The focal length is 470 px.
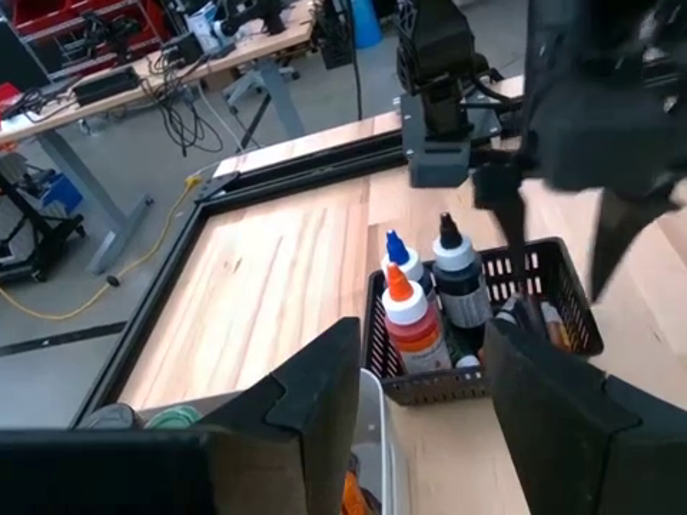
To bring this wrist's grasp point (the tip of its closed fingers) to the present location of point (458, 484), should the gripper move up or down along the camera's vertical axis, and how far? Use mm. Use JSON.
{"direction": "down", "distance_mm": 124}

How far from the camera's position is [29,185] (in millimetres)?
2921

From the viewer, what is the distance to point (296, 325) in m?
0.45

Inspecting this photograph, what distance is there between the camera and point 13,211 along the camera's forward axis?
2660 millimetres

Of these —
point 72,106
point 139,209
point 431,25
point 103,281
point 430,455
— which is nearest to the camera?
point 430,455

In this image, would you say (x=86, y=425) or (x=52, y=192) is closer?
(x=86, y=425)

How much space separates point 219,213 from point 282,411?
2.126 feet

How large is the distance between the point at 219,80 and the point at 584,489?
164.74 inches

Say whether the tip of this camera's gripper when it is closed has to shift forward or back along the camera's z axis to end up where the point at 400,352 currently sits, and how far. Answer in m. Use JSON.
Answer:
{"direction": "forward", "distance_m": 0.195}

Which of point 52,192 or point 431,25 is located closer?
point 431,25

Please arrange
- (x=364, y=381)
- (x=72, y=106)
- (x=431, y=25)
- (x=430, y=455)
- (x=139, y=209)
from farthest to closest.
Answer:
(x=139, y=209) > (x=72, y=106) > (x=431, y=25) > (x=430, y=455) > (x=364, y=381)

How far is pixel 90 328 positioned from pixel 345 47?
66.24 inches

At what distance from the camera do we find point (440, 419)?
1.061ft

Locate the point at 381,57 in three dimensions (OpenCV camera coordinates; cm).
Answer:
(29.7, -152.9, 354.0)

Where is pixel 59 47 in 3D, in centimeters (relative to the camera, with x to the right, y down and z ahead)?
(-254.2, -188.7, 438.2)

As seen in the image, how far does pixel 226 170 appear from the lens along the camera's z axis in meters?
0.80

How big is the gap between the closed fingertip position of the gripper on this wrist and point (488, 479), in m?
0.22

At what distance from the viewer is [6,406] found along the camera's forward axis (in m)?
1.94

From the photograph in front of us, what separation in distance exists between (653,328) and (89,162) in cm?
448.0

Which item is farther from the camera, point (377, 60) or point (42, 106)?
point (377, 60)

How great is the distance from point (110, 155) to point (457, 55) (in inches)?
161.89

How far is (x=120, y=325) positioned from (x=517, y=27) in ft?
10.51

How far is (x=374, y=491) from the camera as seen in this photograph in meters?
0.30

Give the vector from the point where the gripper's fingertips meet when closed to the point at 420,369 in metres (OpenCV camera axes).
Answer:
(0.033, 0.056, 0.201)

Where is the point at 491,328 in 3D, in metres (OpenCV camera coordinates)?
(0.032, 0.015, 0.098)

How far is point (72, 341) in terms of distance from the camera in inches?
84.39

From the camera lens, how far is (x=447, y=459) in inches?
11.84
